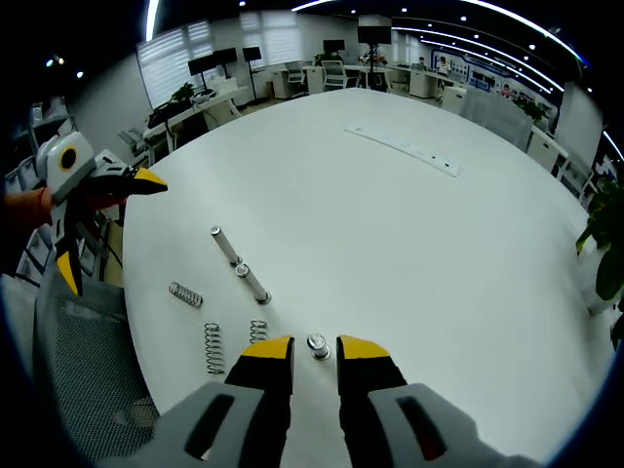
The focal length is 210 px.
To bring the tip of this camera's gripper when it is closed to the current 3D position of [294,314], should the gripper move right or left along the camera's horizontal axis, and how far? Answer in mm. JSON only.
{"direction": "left", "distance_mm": 25}

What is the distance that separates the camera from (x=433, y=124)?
0.501 m

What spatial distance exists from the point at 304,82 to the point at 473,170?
408.4cm

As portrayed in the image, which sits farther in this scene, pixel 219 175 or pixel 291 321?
pixel 219 175

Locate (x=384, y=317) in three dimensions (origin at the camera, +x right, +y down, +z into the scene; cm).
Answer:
(6.6, 7.2, 18.0)

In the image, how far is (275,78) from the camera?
3.378 metres

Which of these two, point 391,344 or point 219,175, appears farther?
point 219,175

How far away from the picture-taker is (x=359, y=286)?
0.669 feet

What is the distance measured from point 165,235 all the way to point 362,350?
13.63 inches

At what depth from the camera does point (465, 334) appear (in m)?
0.152

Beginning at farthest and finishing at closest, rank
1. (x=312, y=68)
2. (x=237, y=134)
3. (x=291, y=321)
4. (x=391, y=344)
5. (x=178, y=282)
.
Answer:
(x=312, y=68), (x=237, y=134), (x=178, y=282), (x=291, y=321), (x=391, y=344)

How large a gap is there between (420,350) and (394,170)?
29.1cm

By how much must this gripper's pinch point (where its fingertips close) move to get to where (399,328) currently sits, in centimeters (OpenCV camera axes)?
(7.5, 2.0, 4.6)

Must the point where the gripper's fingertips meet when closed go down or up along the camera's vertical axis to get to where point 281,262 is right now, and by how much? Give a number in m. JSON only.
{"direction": "up", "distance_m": 0.038}

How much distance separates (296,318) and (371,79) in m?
3.992

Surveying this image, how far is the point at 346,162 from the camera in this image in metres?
0.354

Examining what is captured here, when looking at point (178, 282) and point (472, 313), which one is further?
point (178, 282)

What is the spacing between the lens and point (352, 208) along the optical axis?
0.906 ft

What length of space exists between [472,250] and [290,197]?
27.1 cm

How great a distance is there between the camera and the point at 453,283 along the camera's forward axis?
0.624 ft

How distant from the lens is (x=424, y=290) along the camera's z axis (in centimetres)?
19.1

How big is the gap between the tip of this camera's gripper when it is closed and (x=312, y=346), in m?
0.010

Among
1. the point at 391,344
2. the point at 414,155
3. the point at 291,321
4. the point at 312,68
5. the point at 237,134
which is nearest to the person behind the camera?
the point at 391,344

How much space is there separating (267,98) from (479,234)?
16.852ft

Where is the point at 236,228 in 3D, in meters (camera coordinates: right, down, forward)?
(-0.111, -0.018, 0.272)

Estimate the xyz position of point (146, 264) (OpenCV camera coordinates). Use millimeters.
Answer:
(-272, 37, 246)

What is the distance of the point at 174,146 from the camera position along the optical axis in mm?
1540
